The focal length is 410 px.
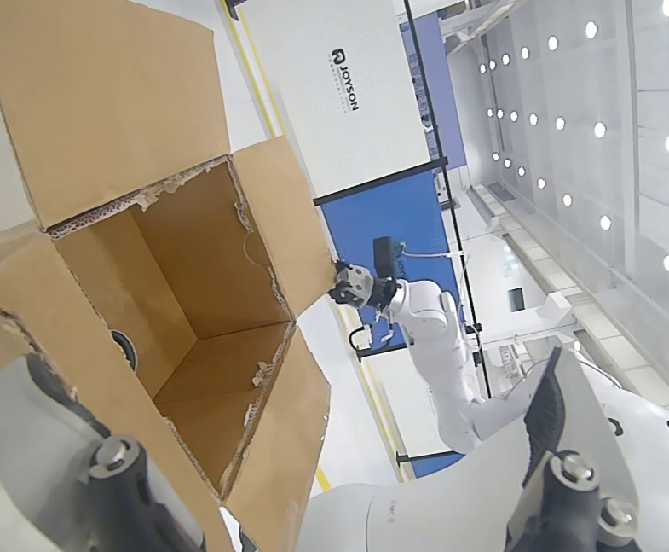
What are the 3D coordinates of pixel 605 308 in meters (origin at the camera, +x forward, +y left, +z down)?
(6.008, -4.179, 0.468)

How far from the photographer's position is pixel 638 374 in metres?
5.150

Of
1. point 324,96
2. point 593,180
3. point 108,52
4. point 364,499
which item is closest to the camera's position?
point 108,52

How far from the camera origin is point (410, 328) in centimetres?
76.5

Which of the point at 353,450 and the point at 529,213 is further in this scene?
the point at 529,213

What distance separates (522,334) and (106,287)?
6340 mm

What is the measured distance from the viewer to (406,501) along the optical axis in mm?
539

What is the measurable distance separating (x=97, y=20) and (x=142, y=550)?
1.009ft

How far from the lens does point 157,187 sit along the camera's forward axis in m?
0.346

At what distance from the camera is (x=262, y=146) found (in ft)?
1.820

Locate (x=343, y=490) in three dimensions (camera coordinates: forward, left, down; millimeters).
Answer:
(613, -14, 341)

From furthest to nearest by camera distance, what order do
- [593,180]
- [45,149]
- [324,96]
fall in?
1. [593,180]
2. [324,96]
3. [45,149]

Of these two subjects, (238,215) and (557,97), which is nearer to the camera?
(238,215)

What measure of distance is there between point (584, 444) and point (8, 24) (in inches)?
11.51

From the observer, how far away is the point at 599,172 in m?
5.925

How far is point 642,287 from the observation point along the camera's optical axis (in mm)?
5514

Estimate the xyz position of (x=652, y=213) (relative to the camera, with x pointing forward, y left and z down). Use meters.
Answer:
(5.167, -4.153, -0.842)

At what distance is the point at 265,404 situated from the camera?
421 millimetres

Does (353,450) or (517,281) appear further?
(517,281)

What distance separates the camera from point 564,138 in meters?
6.519

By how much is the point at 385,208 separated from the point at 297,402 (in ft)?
9.566

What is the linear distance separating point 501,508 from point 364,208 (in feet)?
9.837

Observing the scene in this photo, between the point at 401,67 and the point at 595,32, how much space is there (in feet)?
14.183
